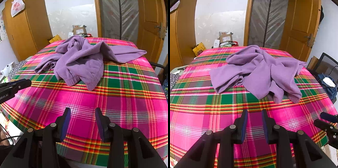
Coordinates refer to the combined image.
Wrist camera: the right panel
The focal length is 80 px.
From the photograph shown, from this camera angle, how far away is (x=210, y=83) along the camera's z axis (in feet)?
0.850

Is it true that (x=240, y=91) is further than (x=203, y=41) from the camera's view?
No

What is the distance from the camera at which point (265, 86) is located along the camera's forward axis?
251 mm

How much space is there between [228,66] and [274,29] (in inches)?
67.14

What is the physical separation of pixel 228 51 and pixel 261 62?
36.6 cm

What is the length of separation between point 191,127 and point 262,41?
185.2cm

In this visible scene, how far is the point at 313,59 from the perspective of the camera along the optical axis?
2.956ft

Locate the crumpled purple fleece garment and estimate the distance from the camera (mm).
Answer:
(258, 72), 263 mm

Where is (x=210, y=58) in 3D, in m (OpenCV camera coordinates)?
(-0.268, -0.164, 0.423)

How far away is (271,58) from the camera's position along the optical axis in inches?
13.00

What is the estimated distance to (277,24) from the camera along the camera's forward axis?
4.430 feet

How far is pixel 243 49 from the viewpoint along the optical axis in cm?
33.6

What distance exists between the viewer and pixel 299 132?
2.32 inches

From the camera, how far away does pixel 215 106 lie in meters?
0.194

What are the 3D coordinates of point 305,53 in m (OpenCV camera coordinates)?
(0.651, -0.408, 0.813)

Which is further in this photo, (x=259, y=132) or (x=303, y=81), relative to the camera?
(x=303, y=81)

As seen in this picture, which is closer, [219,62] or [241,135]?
[241,135]

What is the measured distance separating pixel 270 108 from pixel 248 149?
125mm
